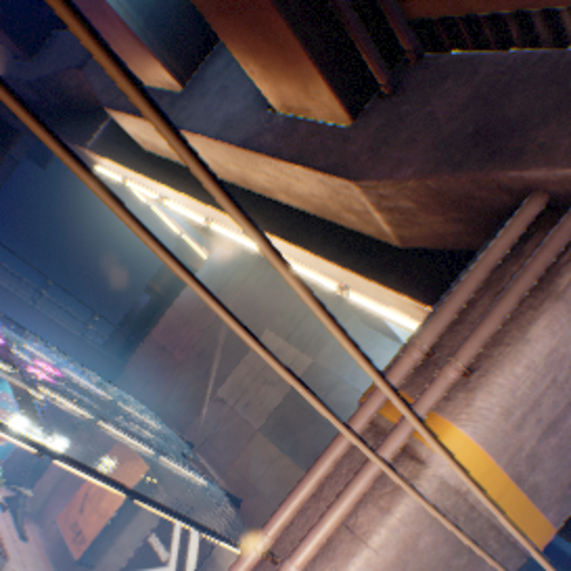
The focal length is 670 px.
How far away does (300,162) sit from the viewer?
1020 centimetres

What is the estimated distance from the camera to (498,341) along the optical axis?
7.09 meters

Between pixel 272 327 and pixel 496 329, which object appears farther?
pixel 272 327

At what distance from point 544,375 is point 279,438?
1508 centimetres

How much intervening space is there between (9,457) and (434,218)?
2358cm

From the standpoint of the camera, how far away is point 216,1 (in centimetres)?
979

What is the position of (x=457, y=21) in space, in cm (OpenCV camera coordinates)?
(214, -321, 955)

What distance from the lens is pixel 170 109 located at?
14.1 metres

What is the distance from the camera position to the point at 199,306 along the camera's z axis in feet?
92.4

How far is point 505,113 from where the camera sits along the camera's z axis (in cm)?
825

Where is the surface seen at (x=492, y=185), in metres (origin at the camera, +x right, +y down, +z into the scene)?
(2.25, -1.01, 7.93)

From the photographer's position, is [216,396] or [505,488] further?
[216,396]

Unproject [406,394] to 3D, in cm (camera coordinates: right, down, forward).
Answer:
(132, 124, 734)

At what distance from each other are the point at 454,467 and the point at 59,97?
21446 mm

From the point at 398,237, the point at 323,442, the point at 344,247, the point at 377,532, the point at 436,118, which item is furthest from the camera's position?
the point at 323,442

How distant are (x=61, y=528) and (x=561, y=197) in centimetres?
2213

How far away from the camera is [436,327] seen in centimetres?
740

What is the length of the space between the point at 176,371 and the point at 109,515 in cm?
647

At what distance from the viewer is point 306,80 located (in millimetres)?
9893

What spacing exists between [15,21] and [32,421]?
566 inches

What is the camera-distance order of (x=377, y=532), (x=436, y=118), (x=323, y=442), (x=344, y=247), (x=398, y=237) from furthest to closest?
(x=323, y=442), (x=344, y=247), (x=398, y=237), (x=436, y=118), (x=377, y=532)

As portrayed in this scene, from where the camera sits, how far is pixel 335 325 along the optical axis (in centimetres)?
204

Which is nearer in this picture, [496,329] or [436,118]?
[496,329]
